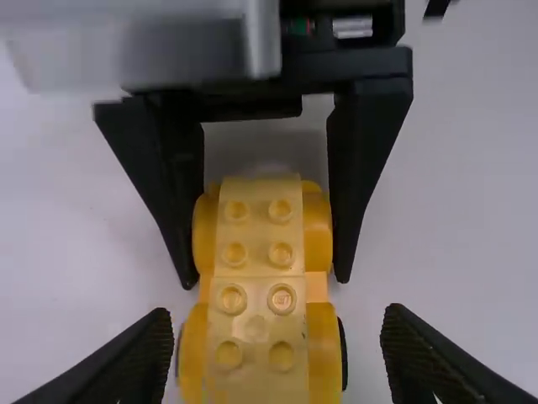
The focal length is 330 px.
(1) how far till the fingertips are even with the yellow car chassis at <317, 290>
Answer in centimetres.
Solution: 2.6 cm.
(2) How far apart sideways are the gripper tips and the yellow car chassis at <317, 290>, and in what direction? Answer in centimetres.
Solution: 1.5 cm to the right.
